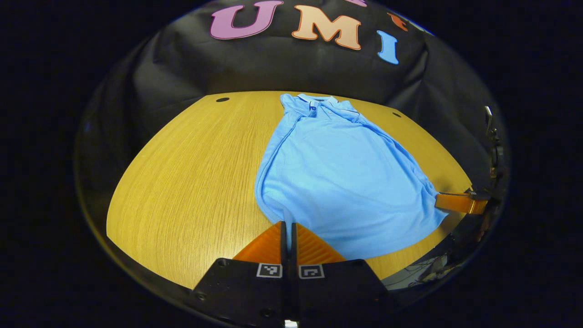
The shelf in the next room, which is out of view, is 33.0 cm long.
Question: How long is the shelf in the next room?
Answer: The shelf in the next room is 33.0 cm long.

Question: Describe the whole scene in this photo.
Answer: A light blue shirt lies spread out on a wooden table, seen through a round wide-angle lens. Gripper fingers with orange tips point in from the bottom, and another orange-tipped gripper reaches in from the right. Behind the table is a dark cloth with colourful letters on it.

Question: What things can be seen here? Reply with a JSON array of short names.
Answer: ["light blue shirt", "wooden table", "dark cloth backdrop", "colourful letters", "orange-tipped gripper fingers", "black and white square markers"]

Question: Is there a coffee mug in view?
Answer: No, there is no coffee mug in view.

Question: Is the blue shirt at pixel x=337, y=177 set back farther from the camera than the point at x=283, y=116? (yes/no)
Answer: No

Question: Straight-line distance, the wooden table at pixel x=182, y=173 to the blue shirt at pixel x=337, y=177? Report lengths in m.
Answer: 0.259 m

